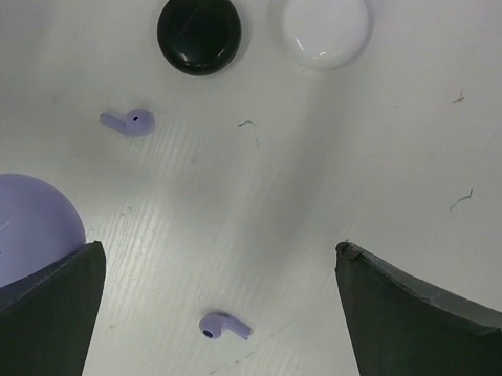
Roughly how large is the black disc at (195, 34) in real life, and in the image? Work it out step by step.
Actual size ≈ 4.7 cm
Edge pixels: (169, 61), (229, 1)
Size in pixels = sqrt((229 - 169)^2 + (61 - 1)^2) = 85 px
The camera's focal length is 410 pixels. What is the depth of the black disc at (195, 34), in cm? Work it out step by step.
Depth = focal length * actual size / size in pixels = 410 * 4.7 / 85 = 22.7 cm
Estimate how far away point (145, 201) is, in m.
0.261
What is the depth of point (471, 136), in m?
0.236
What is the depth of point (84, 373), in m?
0.277
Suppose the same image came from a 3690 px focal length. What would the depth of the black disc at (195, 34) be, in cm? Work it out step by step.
Depth = focal length * actual size / size in pixels = 3690 * 4.7 / 85 = 204.0 cm
